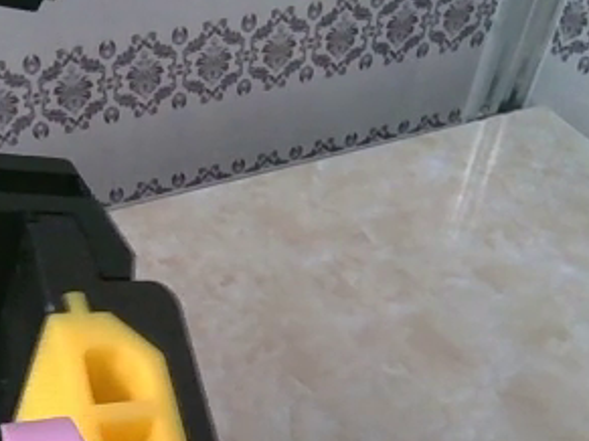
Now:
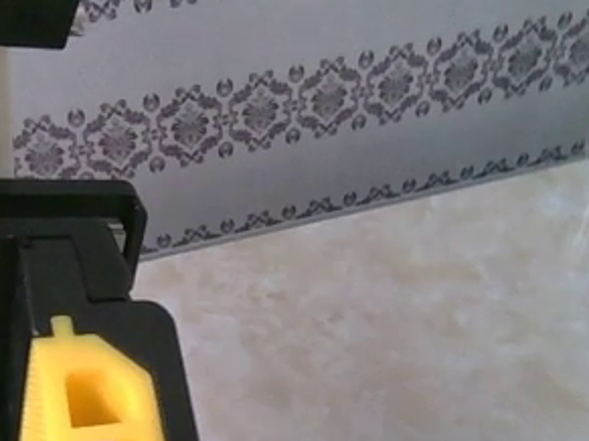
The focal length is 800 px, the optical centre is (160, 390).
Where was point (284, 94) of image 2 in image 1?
[168, 57]
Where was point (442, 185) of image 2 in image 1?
[327, 151]
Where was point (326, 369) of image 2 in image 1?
[220, 332]
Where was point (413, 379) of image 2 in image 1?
[306, 339]
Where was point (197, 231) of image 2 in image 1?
hidden
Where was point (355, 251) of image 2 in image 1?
[245, 216]
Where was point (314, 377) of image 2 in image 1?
[209, 340]
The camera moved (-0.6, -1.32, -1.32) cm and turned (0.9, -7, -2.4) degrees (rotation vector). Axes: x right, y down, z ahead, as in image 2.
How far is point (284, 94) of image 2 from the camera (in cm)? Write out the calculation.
In image 1: (168, 57)
Lens distortion: small
Corrected for the turn = (168, 57) rotated by (-0.9, 7, 2.4) degrees = (280, 71)
Parallax in y = 71 - 94 = -23 px
Pixels from centre = 71 - 390 = -319 px
Depth = (focal length × move down - pixels from centre × move ahead) / parallax = (800 × (-1.32) - (-319) × (-1.32)) / (-23) = (-1056 - 421.08) / (-23) = -1477.08 / (-23) = 64.2 cm
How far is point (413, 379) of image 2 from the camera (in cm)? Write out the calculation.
In image 1: (306, 339)
Lens distortion: small
Corrected for the turn = (306, 339) rotated by (-0.9, 7, 2.4) degrees = (411, 359)
Parallax in y = 359 - 379 = -20 px
Pixels from centre = 359 - 390 = -31 px
Depth = (focal length × move down - pixels from centre × move ahead) / parallax = (800 × (-1.32) - (-31) × (-1.32)) / (-20) = (-1056 - 40.92) / (-20) = -1096.92 / (-20) = 54.8 cm
